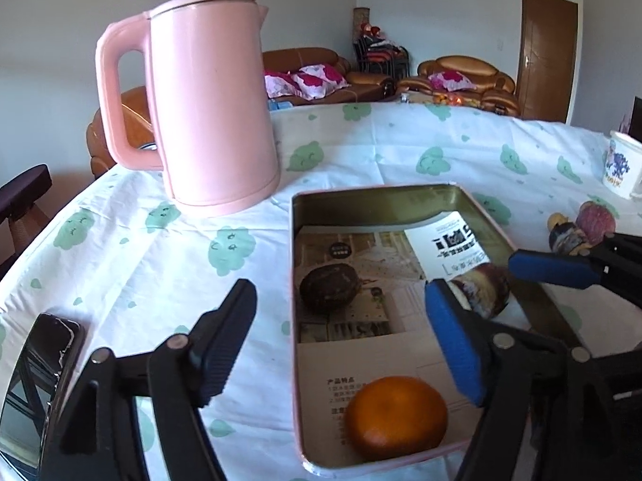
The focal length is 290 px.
Determine whether the dark round fruit is wider than 1 in.
yes
Depth of the pink kettle from the viewer? Tell me briefly.
Estimated at 9.5 in.
What's the distance between the pink kettle seen at column 211, row 103 and the dark round fruit seen at column 330, row 287? Tell me briefly.
I get 7.8 in.
Camera-to-dark round fruit range? Tell me briefly.
About 6.9 in.
